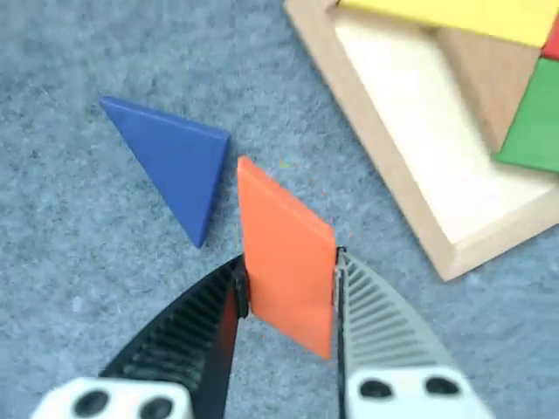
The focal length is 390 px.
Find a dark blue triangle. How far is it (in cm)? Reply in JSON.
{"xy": [178, 156], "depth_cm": 14.5}
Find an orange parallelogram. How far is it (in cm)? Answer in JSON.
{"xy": [283, 253], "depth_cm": 12.4}
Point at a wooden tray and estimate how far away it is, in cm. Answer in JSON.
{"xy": [411, 140], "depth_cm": 14.7}
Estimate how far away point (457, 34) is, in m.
0.13
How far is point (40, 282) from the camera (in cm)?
17.5
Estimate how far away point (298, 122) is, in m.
0.15
